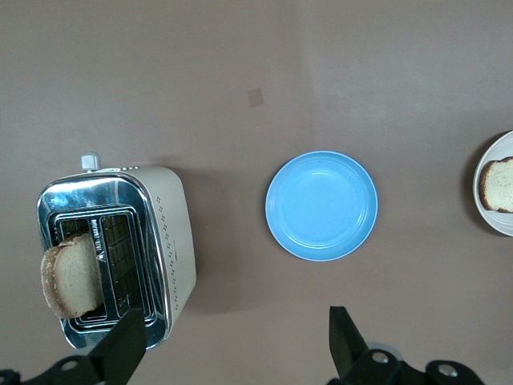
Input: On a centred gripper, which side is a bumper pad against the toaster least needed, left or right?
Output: Right
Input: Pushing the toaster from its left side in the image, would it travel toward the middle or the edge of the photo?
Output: The middle
